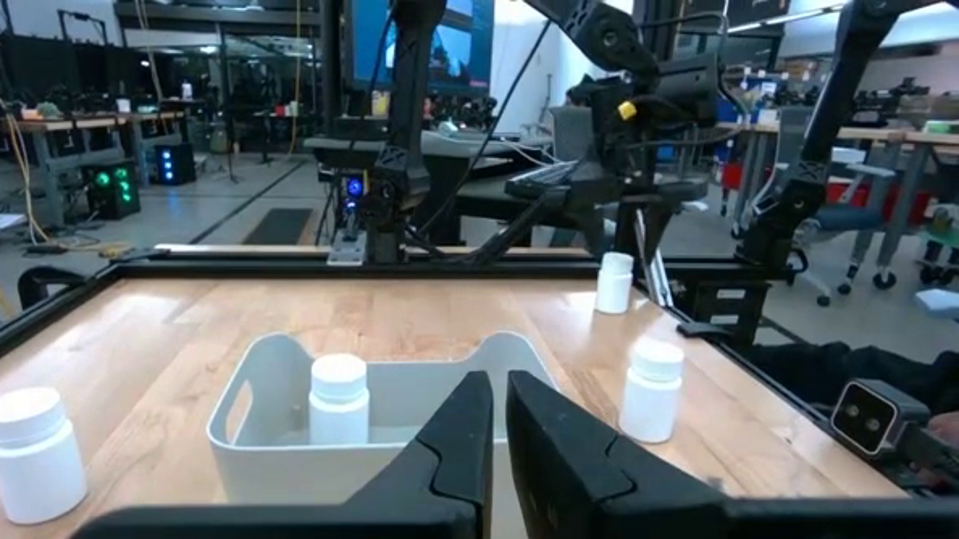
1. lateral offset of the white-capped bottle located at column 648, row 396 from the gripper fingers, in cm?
14.0 cm right
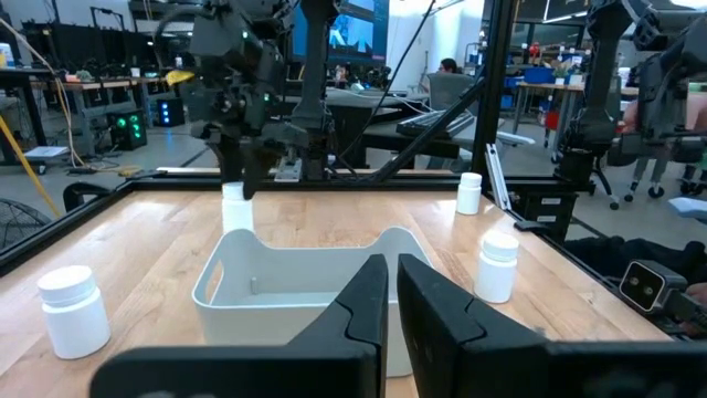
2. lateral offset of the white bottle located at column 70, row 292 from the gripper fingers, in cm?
24.7 cm left
